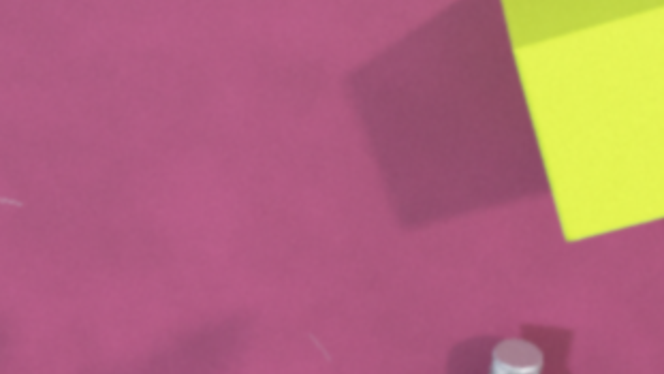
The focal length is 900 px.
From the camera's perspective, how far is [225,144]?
23.5cm

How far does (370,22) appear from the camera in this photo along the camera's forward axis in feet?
0.706

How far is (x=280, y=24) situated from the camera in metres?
0.218

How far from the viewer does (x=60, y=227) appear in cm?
25.1

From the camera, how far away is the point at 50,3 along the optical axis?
221mm

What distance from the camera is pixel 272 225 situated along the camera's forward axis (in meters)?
0.245
